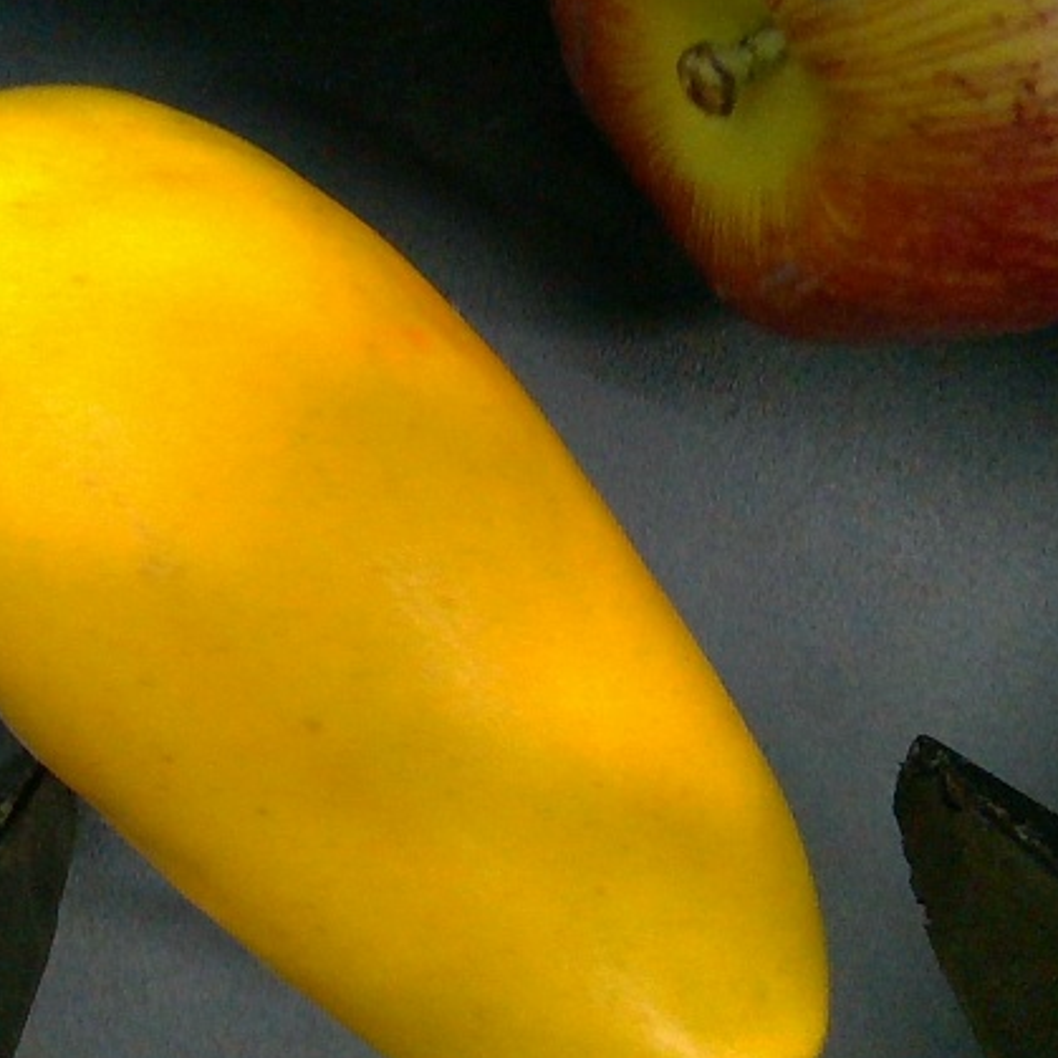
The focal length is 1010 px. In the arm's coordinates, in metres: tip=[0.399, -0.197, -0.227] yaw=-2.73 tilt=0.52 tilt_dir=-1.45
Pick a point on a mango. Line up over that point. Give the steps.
Mango: pixel (306, 604)
Going straight down, the gripper lands at: (461, 762)
Error right in the image ≈ -0.018 m
Error up in the image ≈ 0.018 m
Image right, in the arm's axes = (cos(yaw), sin(yaw)) = (cos(-2.73), sin(-2.73)) = (-0.916, -0.400)
Image up, in the arm's axes = (-sin(yaw), cos(yaw)) = (0.400, -0.916)
Move = error right × image right + error up × image up = -0.018 × (-0.916, -0.400) + 0.018 × (0.400, -0.916) = (0.024, -0.009) m
Goal = tip + move = (0.399, -0.197) + (0.024, -0.009) = (0.423, -0.206) m
Length of the move = √(0.024² + (-0.009)²) = 0.026 m
Already lined up (within 0.02 m)? 0.026 ≥ 0.02, so no
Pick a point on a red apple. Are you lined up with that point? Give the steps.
Red apple: pixel (887, 119)
Going straight down, the gripper lands at: (461, 762)
Error right in the image ≈ 0.026 m
Error up in the image ≈ 0.056 m
Image right, in the arm's axes = (cos(yaw), sin(yaw)) = (cos(-2.73), sin(-2.73)) = (-0.916, -0.400)
Image up, in the arm's axes = (-sin(yaw), cos(yaw)) = (0.400, -0.916)
Move = error right × image right + error up × image up = 0.026 × (-0.916, -0.400) + 0.056 × (0.400, -0.916) = (-0.001, -0.062) m
Goal = tip + move = (0.399, -0.197) + (-0.001, -0.062) = (0.398, -0.259) m
Length of the move = √((-0.001)² + (-0.062)²) = 0.062 m
Lined up (within 0.02 m)? 0.062 ≥ 0.02, so no
